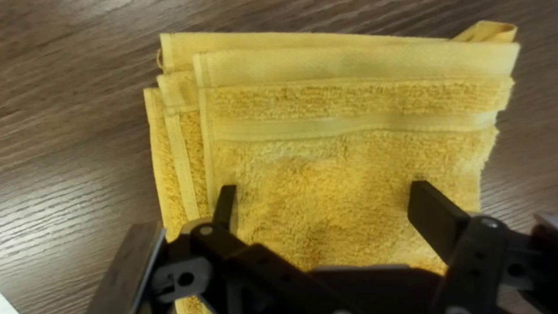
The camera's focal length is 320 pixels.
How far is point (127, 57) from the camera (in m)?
0.150
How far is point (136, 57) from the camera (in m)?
0.150
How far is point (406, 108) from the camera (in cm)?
14.9
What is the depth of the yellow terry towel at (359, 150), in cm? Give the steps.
Real size ≈ 16.4 cm
Opposite edges: (153, 158), (492, 145)
Size in the image = √((492 − 153)² + (158 − 145)²) = 339 px
Depth = focal length × real size / size in the image = 320 × 16.4 / 339 = 15.5 cm
